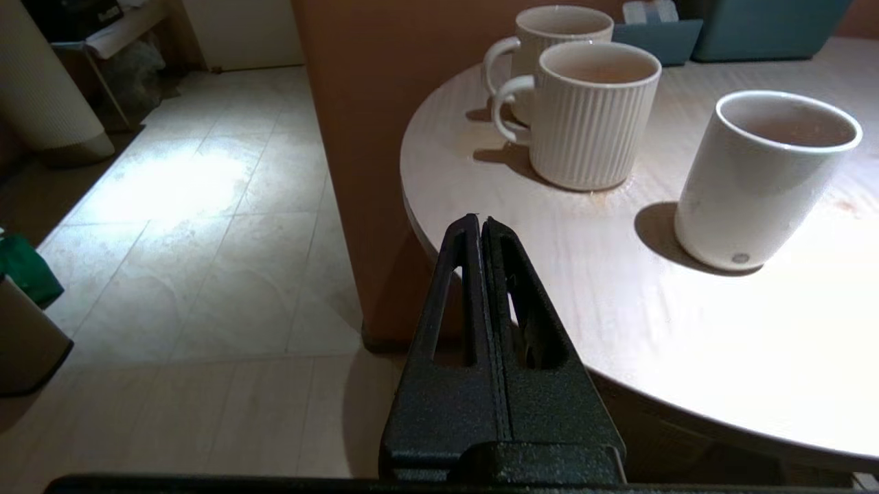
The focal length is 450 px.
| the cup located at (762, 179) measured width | 7.9 centimetres |
